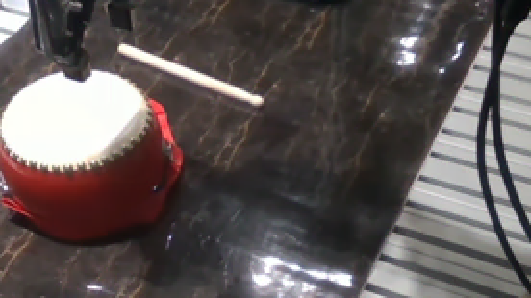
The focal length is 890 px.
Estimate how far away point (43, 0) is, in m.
0.732
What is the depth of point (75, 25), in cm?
77.0
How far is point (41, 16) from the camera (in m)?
0.745
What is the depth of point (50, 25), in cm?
74.4
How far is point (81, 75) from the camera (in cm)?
80.8
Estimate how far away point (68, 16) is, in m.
0.771
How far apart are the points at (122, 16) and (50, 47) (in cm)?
12.0
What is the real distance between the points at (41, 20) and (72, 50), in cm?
4.9
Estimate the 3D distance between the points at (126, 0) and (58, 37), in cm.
11.7
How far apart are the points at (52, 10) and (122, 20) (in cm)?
13.9
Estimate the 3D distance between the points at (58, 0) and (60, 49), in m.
0.043
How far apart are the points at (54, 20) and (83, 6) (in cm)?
3.8
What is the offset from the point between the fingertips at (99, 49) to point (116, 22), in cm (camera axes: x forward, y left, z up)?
2.5, -1.4, 3.2
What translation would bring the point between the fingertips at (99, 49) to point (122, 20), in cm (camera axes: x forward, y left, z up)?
1.9, -2.0, 3.2
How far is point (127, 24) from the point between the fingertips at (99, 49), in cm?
4.3
